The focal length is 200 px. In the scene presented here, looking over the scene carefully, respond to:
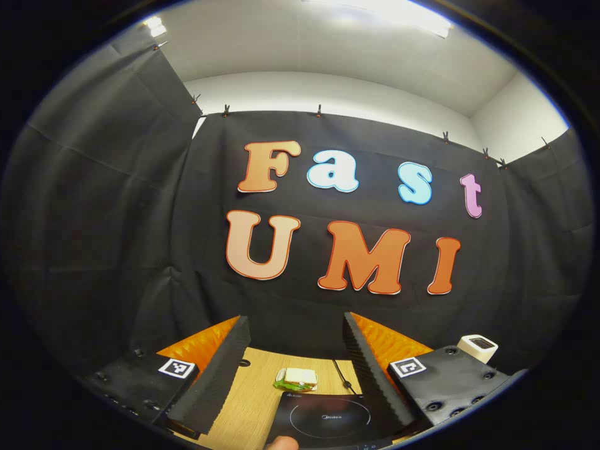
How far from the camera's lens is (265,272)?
0.73 metres

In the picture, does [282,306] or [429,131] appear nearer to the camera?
[282,306]

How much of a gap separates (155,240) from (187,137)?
2.057 ft

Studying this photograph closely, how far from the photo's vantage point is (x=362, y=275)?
2.318 feet

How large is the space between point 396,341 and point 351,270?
0.65m

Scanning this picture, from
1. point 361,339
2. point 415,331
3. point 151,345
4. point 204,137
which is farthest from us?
point 204,137

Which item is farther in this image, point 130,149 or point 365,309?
point 365,309

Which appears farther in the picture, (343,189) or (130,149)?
(343,189)

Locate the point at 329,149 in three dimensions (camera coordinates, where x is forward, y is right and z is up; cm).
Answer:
(88.9, 14.2, 40.9)

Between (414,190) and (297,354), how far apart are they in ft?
3.16

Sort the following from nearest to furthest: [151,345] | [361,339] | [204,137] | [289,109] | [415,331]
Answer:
[361,339] → [151,345] → [415,331] → [204,137] → [289,109]

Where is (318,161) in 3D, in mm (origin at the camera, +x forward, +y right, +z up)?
(867, 86, 328)

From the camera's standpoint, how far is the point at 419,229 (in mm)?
741

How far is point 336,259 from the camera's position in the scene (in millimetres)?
728

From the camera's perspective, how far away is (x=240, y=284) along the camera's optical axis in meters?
0.73

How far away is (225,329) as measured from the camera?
0.373 ft

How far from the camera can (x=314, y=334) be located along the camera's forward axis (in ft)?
2.24

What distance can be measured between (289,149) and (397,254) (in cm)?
71.9

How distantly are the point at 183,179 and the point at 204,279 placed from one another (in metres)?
0.53

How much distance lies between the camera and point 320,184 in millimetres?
824

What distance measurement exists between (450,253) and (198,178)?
1.23 m

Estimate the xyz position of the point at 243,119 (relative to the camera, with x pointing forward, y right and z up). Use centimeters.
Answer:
(100.1, -32.8, 71.2)

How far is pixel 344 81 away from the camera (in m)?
1.45
